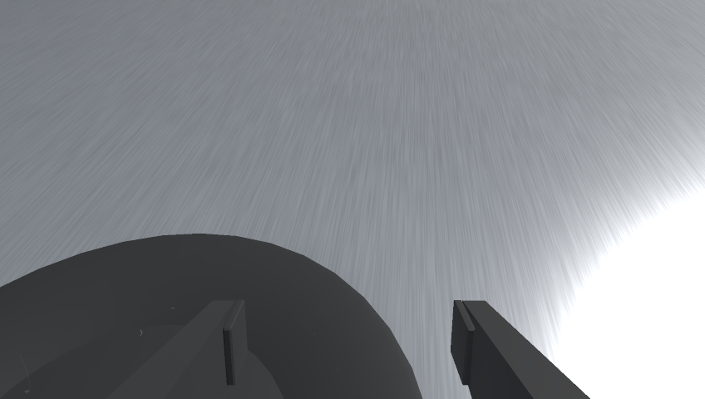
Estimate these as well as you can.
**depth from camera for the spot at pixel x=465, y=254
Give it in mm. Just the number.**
225

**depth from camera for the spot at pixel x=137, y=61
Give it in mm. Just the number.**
438

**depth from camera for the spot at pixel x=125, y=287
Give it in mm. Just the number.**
204

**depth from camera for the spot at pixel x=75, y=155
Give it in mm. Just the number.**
311

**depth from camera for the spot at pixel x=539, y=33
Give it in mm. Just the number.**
450

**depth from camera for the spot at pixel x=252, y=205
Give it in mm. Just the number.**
261

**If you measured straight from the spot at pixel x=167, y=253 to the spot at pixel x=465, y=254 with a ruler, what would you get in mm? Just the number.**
139

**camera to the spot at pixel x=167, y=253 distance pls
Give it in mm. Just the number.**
216

